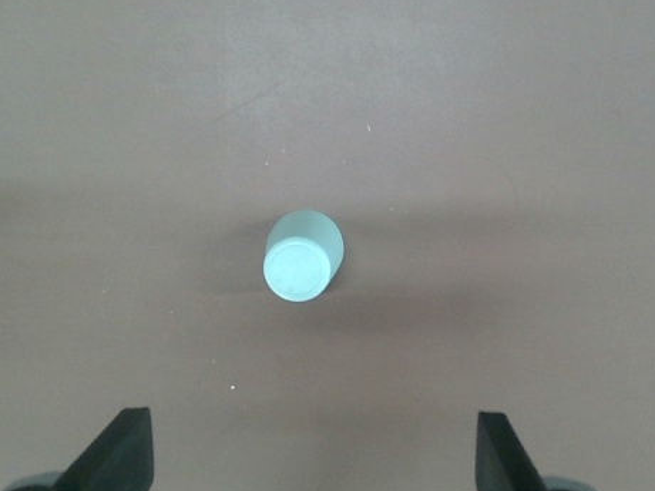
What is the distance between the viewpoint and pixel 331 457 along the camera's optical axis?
0.595 meters

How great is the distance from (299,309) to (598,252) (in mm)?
303

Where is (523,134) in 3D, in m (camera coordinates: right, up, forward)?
(0.186, 0.105, 0.510)

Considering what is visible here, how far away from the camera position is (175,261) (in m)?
0.556

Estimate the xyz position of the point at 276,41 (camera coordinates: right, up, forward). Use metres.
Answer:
(-0.046, 0.188, 0.503)

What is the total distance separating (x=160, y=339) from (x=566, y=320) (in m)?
0.413

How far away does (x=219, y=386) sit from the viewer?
1.914 feet

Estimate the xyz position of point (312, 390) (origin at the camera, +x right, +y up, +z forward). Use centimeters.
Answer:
(-1.5, -15.0, 57.9)

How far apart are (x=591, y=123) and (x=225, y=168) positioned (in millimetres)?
351

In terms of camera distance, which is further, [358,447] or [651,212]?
[358,447]

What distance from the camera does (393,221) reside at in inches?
21.08

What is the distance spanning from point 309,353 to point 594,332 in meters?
0.292

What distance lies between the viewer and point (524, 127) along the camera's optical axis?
20.02 inches

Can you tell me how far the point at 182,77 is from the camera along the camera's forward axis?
0.515 m

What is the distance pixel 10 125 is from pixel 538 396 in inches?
23.23

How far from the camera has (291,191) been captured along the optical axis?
1.753 feet

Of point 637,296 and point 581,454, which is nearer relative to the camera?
point 637,296

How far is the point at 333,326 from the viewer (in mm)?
563

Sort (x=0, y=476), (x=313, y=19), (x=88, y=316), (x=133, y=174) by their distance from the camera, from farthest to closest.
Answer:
(x=0, y=476) > (x=88, y=316) > (x=133, y=174) > (x=313, y=19)

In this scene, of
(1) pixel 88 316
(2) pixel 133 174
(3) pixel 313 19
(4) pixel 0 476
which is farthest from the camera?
(4) pixel 0 476

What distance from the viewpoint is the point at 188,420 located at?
1.948ft

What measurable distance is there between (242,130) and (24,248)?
250 millimetres

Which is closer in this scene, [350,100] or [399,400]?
[350,100]
